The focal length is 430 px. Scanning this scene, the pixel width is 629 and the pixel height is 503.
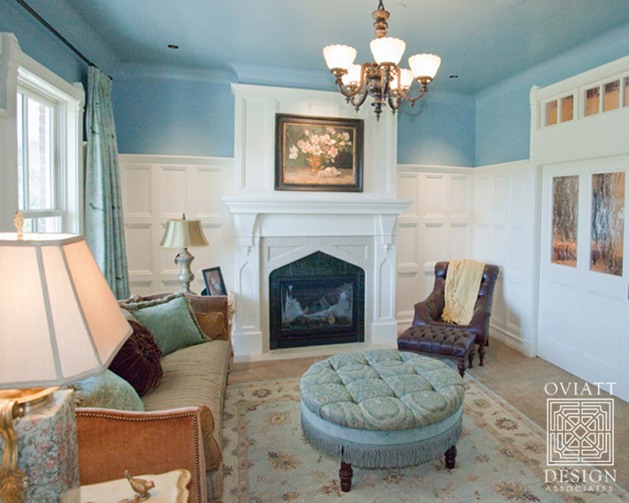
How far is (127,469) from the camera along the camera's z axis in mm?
1546

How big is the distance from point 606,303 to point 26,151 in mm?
4351

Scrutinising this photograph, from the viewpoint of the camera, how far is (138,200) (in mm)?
4266

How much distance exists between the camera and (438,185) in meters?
4.99

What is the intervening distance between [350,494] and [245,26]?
3179mm

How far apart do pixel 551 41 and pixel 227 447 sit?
3.84 m

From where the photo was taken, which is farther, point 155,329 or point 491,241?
point 491,241

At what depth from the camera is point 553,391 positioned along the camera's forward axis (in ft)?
11.3

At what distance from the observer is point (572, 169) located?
3738 mm

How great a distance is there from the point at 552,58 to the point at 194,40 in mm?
3096

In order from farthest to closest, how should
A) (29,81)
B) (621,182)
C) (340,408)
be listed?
(621,182) > (29,81) > (340,408)

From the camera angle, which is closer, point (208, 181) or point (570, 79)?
point (570, 79)

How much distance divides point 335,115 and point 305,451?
3.12 m

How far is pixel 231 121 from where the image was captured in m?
4.39

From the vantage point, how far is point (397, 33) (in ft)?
10.7

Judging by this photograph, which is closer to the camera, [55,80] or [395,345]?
[55,80]

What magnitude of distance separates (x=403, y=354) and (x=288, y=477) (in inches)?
43.6

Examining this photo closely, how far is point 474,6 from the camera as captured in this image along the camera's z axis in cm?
284

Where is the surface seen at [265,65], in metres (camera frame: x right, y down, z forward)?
(-0.47, -1.77, 4.11)

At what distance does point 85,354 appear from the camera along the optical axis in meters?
0.90

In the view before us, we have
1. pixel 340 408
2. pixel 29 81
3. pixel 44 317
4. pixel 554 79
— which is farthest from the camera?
pixel 554 79

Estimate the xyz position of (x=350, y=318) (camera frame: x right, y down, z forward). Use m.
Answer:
(0.39, 0.72, 4.59)

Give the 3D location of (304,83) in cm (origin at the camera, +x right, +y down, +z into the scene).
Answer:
(-10, -168, 429)
